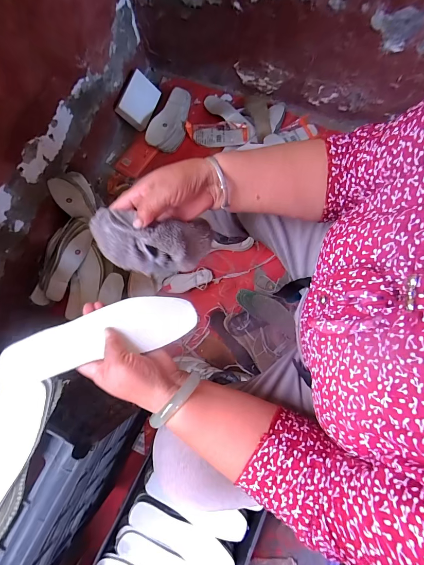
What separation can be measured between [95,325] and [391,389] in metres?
0.311

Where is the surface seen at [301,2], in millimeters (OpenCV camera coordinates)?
(217, -675, 693)

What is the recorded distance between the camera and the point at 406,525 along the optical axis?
20.3cm

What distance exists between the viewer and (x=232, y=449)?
29.9cm

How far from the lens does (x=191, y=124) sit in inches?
38.98

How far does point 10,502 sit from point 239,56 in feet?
3.765

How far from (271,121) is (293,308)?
0.629 metres

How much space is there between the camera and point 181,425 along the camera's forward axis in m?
0.300

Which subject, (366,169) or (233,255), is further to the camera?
(233,255)

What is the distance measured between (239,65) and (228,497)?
1.104m

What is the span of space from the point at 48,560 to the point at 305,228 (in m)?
0.668

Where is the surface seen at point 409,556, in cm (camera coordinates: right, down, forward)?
(13.6, 19.0, 19.9)

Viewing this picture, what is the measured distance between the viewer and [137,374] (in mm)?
298

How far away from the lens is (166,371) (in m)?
0.325

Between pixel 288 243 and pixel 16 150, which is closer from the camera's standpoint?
pixel 288 243

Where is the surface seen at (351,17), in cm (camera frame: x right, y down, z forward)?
(33.5, -63.4, 68.7)

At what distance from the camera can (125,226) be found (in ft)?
1.073

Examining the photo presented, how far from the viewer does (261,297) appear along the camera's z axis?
83.8 centimetres

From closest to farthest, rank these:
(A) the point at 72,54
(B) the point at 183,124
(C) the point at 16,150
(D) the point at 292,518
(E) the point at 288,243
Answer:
(D) the point at 292,518 → (E) the point at 288,243 → (C) the point at 16,150 → (A) the point at 72,54 → (B) the point at 183,124

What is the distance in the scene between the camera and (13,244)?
717 millimetres

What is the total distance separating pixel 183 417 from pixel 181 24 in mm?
1065

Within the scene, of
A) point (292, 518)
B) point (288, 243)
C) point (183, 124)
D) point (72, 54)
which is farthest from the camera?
point (183, 124)
